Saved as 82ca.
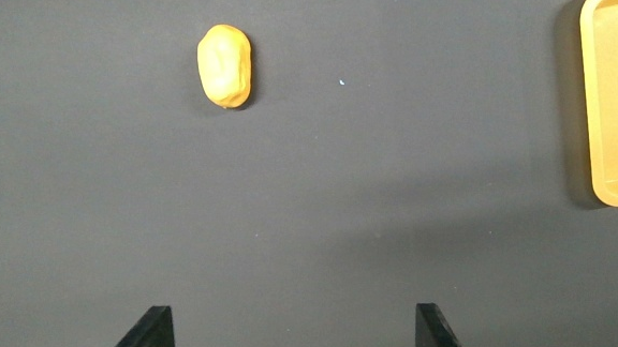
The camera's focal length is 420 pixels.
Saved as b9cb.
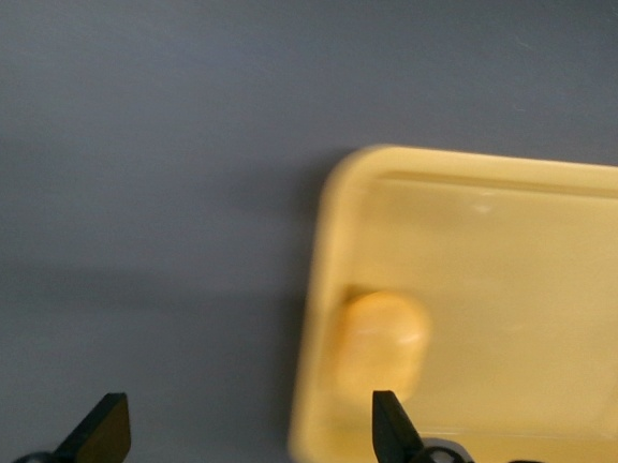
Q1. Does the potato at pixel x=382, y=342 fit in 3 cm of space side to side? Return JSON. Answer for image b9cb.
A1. {"estimate": false}

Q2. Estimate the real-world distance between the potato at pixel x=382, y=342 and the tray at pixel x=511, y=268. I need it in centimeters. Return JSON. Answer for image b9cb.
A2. {"estimate_cm": 12.2}

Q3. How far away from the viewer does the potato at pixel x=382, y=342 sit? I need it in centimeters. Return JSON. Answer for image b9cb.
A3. {"estimate_cm": 27.8}

